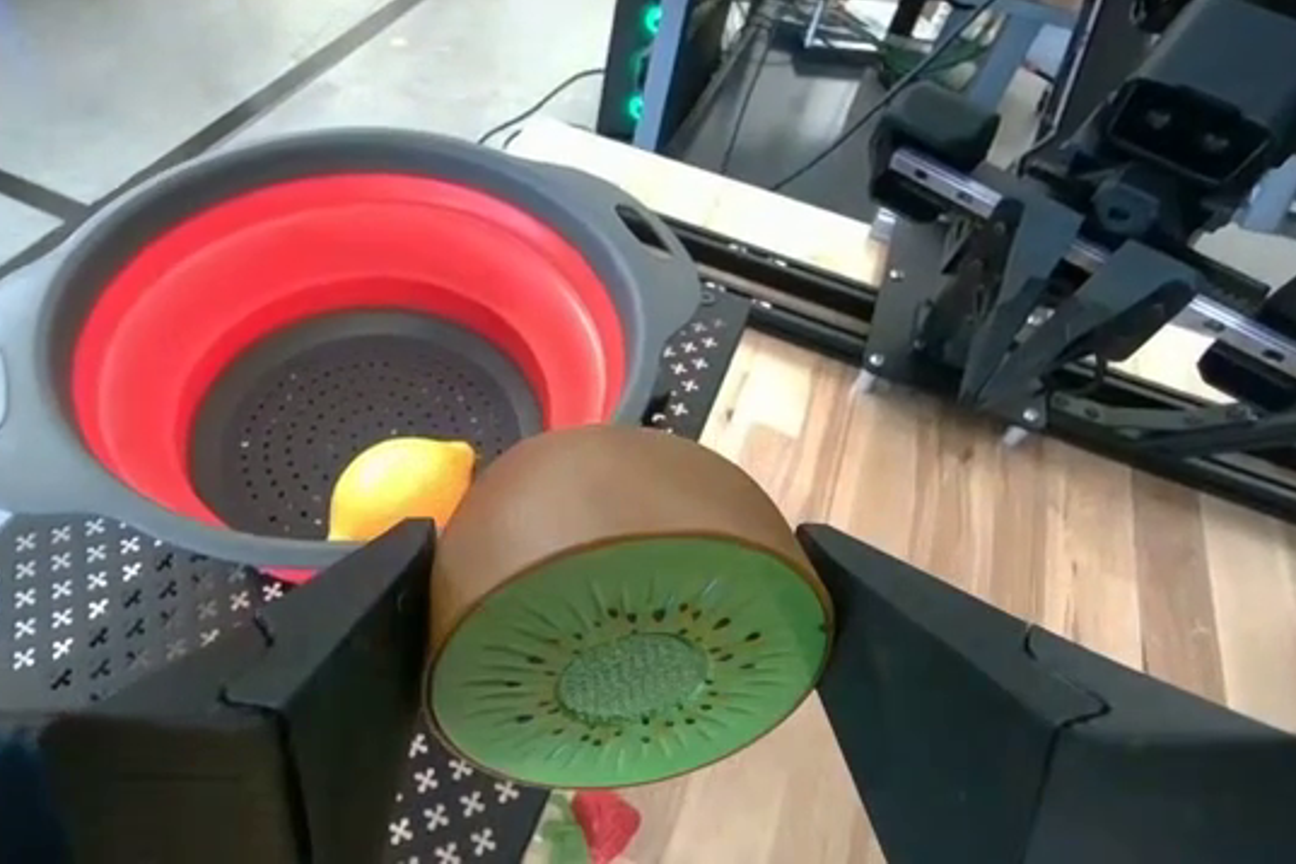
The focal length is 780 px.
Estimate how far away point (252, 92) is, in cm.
227.6
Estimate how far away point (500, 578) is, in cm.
7.8
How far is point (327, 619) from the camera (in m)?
0.07
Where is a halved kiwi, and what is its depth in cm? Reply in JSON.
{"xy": [631, 611], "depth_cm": 8.3}
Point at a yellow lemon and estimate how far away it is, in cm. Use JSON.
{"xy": [406, 479], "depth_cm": 25.8}
